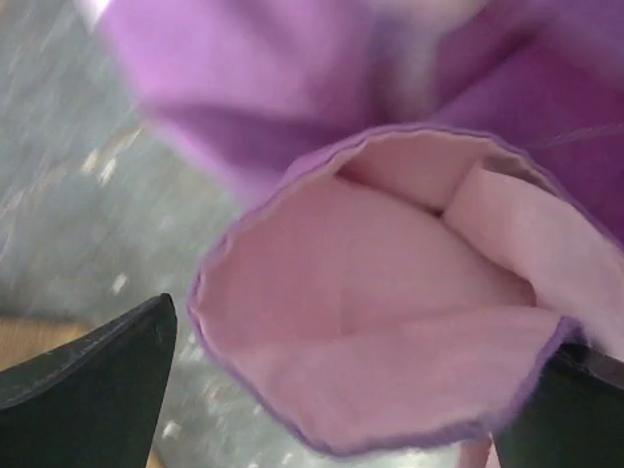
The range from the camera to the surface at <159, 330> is 0.14 m.
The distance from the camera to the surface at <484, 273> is 0.11 m.
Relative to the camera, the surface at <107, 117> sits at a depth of 0.18 m.
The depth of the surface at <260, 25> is 0.12 m.
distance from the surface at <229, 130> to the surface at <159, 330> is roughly 0.06 m
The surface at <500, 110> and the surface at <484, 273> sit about 0.04 m from each other.
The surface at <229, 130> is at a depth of 0.14 m.
